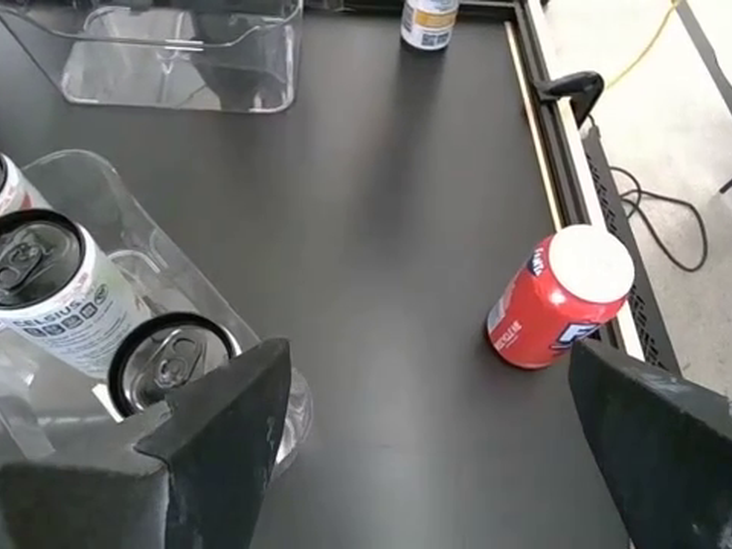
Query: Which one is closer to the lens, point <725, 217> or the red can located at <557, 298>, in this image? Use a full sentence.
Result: Comparing point <725, 217> and the red can located at <557, 298>, the smaller distance from the camera belongs to the red can located at <557, 298>.
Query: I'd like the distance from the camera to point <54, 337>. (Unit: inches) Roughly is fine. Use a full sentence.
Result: The camera sees point <54, 337> at a depth of 10in.
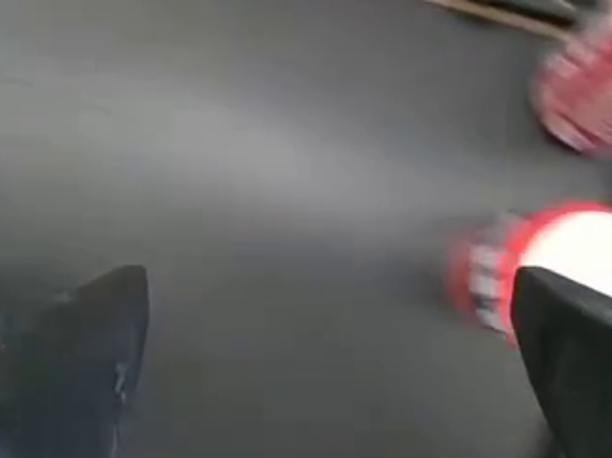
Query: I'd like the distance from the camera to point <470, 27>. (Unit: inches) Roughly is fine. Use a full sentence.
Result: The camera sees point <470, 27> at a depth of 14in.
